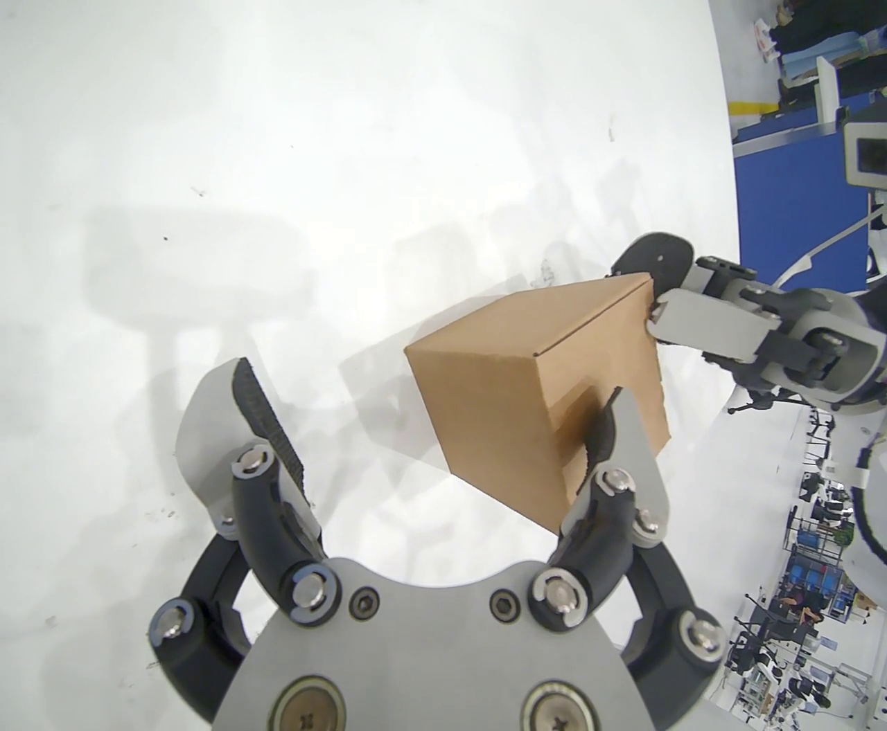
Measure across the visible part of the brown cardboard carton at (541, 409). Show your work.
Real size ~ 10.8 cm
Edges: (441, 447), (658, 366)
Size in the image = sqrt((658 - 441)**2 + (447 - 366)**2) = 232 px
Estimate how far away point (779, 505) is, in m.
4.33
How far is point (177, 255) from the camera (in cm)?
11.1
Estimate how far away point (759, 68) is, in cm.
240.2
